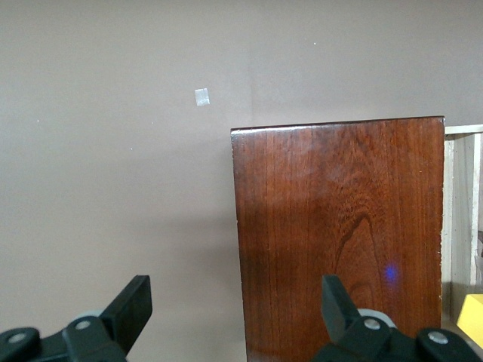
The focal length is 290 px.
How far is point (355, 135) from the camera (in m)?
0.345
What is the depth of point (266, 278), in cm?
36.8
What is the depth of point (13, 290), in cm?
59.2
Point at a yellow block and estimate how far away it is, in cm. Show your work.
Location: (470, 320)
Endpoints: (470, 294), (470, 336)
Size in the image = 336 - 294 = 42 px
Actual size ~ 6.0 cm
Depth = focal length * actual size / size in the image = 290 * 6.0 / 42 = 41.4 cm
